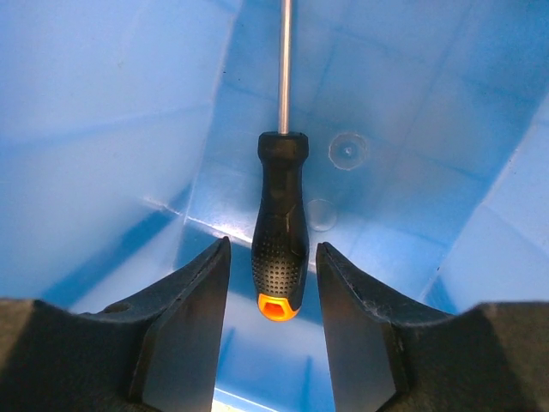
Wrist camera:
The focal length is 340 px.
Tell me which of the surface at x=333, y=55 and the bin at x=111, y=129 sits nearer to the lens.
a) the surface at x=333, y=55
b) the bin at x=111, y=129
b
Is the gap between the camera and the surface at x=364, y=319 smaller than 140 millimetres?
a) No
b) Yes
b
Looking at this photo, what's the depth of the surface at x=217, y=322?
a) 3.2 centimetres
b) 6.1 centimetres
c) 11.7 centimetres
c
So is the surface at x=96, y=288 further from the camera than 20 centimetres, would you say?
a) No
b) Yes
a
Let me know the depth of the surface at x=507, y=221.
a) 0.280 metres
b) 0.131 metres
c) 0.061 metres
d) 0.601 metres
b
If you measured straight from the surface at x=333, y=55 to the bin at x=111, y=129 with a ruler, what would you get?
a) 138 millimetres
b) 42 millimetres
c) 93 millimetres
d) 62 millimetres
c
